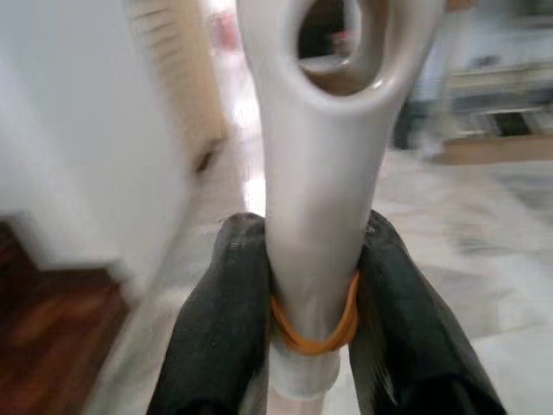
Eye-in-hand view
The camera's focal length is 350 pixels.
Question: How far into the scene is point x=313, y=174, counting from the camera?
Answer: Around 5.9 centimeters.

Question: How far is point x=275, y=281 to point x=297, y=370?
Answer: Straight line: 3.0 centimeters.

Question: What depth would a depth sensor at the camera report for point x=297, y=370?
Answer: Estimated at 8.8 centimeters.

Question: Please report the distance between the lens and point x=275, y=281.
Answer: Close to 7.3 centimeters.

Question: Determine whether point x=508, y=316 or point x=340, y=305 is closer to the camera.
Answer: That would be point x=340, y=305.

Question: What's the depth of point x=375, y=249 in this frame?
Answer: It's roughly 7.3 centimeters from the lens.

